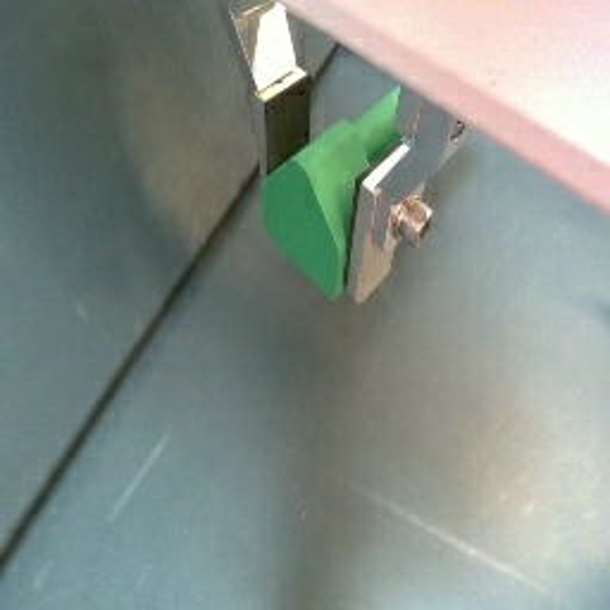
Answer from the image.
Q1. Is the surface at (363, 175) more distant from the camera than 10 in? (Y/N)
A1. N

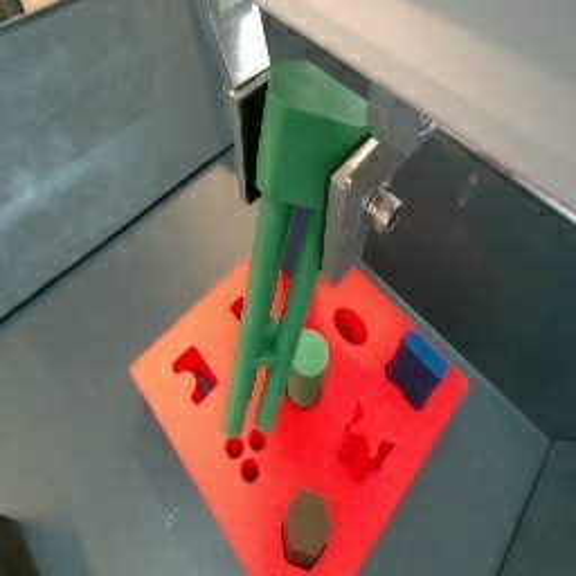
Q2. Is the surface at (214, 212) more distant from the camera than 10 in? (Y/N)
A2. Y

